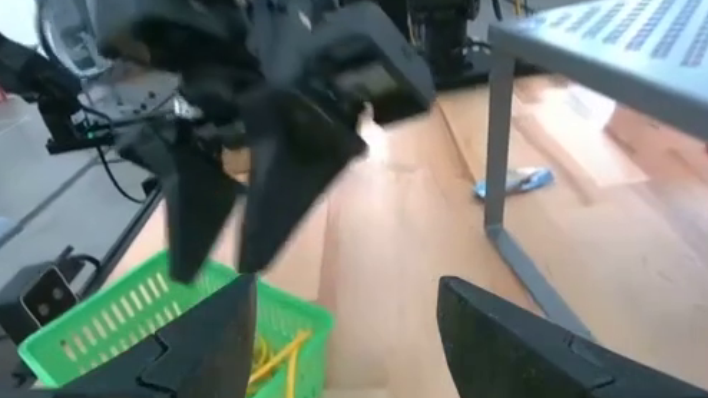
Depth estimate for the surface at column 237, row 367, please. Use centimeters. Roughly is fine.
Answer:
I'd estimate 8 cm.
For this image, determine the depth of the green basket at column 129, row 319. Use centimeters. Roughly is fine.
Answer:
It's 29 cm away.
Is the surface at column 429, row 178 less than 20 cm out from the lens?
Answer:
Nope.
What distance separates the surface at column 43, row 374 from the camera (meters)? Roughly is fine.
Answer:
That's 0.22 m.
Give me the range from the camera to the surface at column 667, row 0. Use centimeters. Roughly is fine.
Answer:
It's 28 cm away.
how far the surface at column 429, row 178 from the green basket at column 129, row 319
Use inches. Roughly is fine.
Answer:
They're about 12 in apart.
